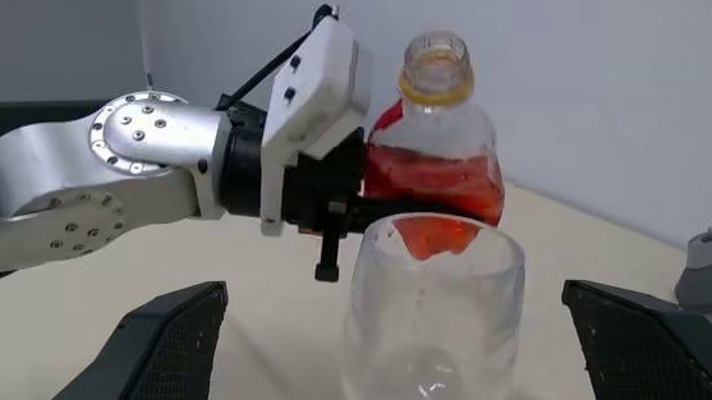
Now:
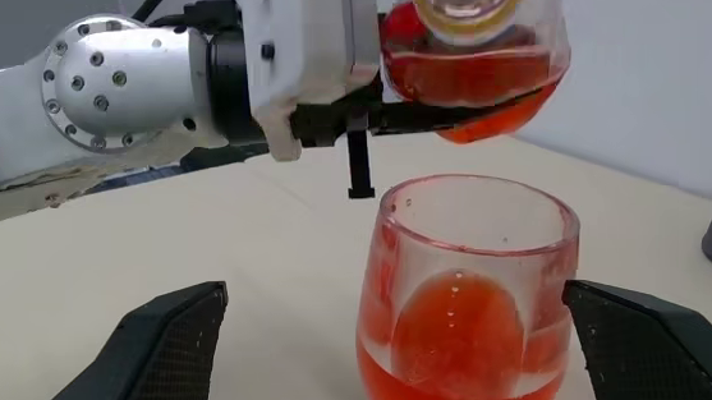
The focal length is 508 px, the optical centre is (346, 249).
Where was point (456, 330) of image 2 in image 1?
moved
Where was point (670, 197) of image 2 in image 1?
[648, 245]
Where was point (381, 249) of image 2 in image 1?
moved
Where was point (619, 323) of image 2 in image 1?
on the gripper
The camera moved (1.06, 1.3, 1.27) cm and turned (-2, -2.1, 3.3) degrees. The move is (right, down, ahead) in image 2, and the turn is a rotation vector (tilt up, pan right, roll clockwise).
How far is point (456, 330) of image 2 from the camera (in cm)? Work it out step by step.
In image 1: it moved, so can't triangulate
Depth ≈ 15.1 cm
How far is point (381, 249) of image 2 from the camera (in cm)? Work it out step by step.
In image 1: it moved, so can't triangulate
Depth ≈ 16.4 cm
